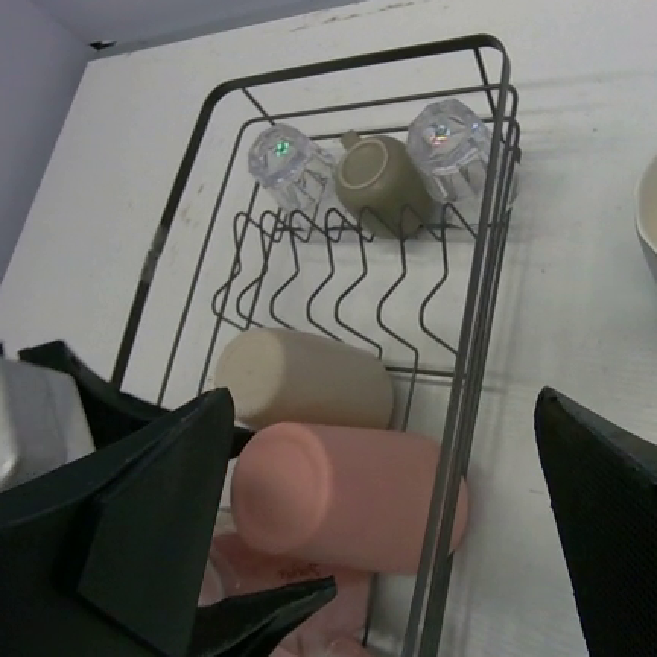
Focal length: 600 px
Input: am i left of the pink mug @ (238, 571)
Output: No.
Input: Teleop check — nudging the hand 53 cm forward, would it still be short of the beige cup @ (379, 184)?
Output: No.
Input: How much approach distance remains between the fingertips and the pink mug @ (238, 571)? Round it.
Output: About 1 cm.
